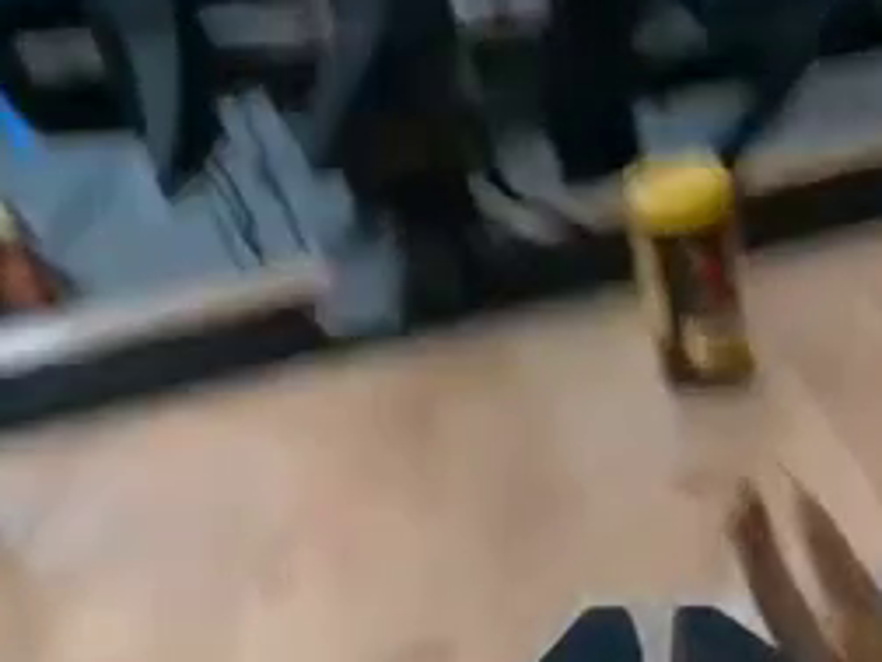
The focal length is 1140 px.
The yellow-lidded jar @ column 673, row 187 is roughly 0.05 m across.
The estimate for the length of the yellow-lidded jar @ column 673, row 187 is 0.11 m.
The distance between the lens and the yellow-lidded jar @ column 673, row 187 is 0.53 m.
